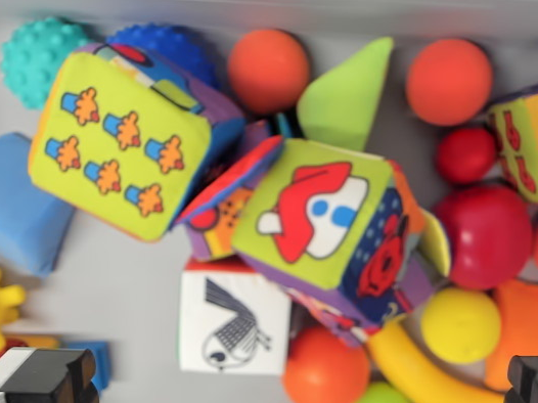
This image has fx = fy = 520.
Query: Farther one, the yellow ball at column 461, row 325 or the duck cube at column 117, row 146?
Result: yellow ball
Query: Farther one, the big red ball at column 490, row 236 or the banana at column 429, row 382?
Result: banana
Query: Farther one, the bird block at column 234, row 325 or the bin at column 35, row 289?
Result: bin
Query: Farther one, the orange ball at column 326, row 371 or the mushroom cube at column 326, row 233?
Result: orange ball
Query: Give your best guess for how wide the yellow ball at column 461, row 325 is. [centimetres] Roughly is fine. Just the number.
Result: 6
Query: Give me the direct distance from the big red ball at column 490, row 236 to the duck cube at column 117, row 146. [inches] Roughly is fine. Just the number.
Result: 10
